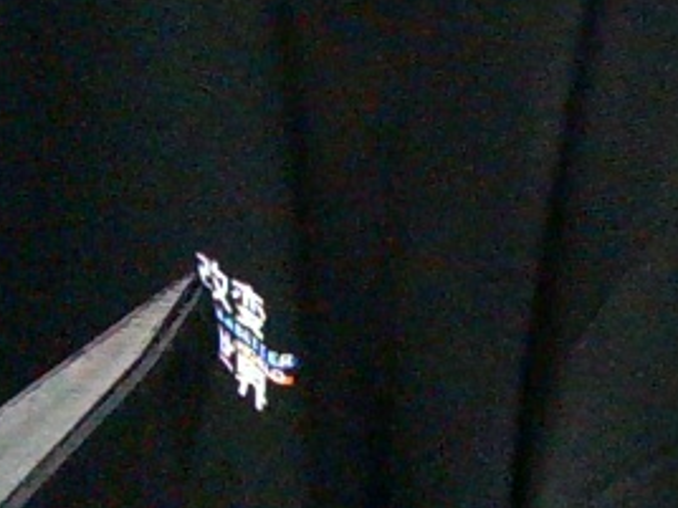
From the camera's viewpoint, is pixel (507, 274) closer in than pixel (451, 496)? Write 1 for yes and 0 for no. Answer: 1
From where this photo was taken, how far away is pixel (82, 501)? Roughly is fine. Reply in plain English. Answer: About 3 inches.
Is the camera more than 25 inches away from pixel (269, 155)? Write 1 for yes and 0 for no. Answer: 0
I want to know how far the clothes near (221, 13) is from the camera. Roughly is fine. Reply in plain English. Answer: Its depth is about 10 inches.
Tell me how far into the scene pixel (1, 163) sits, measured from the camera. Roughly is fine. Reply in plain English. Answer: Its depth is about 11 inches.
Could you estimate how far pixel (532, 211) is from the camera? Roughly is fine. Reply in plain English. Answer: Looks like 10 inches.
